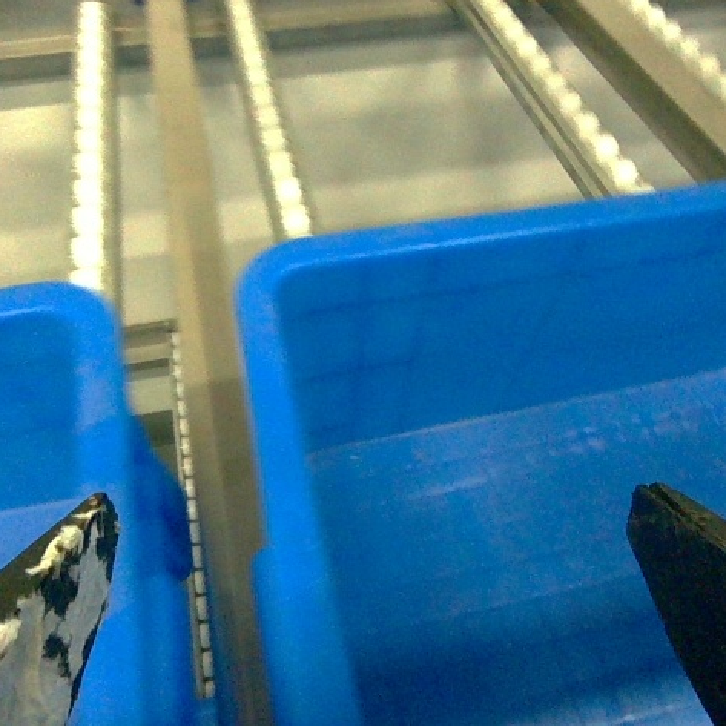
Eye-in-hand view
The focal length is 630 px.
On which side, left or right, of the fingers is the blue box at (x=511, y=297)?
Right.
How far does the arm still need to advance before the fingertips are even with the blue box at (x=511, y=297)?
18.4 cm.
